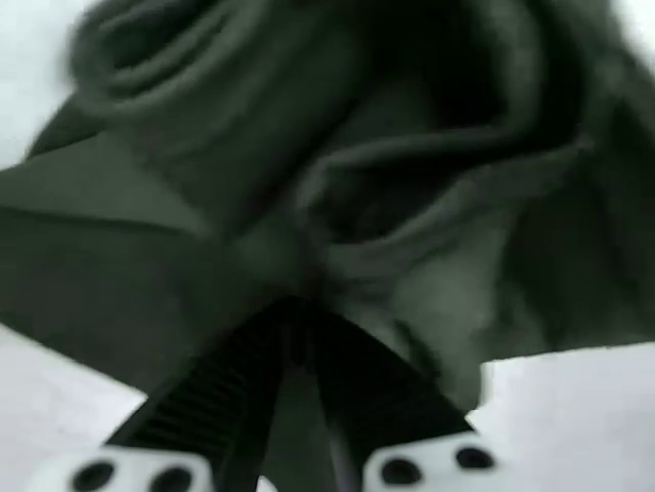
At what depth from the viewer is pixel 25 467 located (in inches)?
7.85

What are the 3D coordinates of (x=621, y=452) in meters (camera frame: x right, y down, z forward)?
(0.126, 0.088, 0.197)

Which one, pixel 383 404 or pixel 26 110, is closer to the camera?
pixel 383 404

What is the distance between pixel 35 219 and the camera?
0.142 meters

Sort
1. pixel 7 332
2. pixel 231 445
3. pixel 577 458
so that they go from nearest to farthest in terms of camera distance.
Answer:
pixel 231 445
pixel 7 332
pixel 577 458

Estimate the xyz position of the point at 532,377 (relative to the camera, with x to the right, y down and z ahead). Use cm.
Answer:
(7.8, 5.0, 17.7)

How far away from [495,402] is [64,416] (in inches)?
6.74

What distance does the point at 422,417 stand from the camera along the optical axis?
0.283ft

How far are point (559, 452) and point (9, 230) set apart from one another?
22.4 centimetres

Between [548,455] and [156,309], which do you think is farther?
[548,455]

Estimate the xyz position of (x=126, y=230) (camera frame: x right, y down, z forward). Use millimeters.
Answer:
(-62, -5, 143)

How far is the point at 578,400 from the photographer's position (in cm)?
18.3

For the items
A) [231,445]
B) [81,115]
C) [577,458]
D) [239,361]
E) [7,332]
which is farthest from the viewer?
[577,458]

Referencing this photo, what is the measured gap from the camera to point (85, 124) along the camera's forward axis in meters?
0.128

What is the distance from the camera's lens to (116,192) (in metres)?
0.138

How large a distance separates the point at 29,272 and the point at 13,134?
44 mm

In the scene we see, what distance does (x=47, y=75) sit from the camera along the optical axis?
0.126 meters

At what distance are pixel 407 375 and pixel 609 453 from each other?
0.155 meters

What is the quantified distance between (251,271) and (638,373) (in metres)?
0.152

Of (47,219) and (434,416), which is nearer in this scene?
(434,416)

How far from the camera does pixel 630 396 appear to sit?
7.18 inches

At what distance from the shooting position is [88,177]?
136mm

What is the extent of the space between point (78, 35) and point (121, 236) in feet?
0.186
